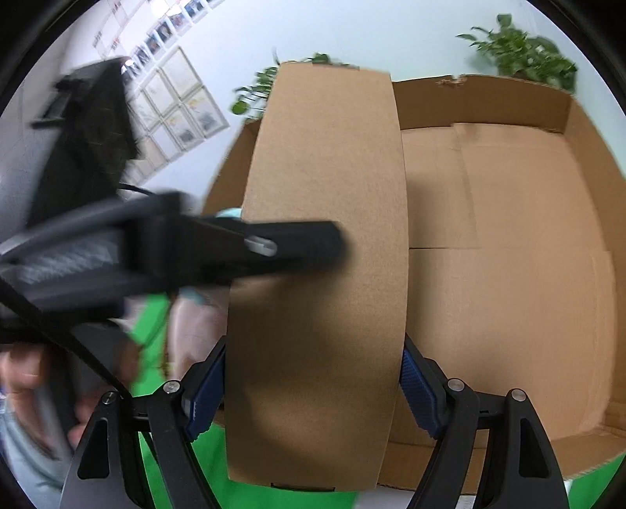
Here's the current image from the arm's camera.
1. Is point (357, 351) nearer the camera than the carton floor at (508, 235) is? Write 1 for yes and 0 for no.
1
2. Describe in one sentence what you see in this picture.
A gripper with dark jaws holds a flat brown piece in front of an open container on a green surface, with another black device and a person's hand at the left and greenery and framed pictures behind.
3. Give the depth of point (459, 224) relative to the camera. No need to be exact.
approximately 206mm
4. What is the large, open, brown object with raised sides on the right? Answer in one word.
Box
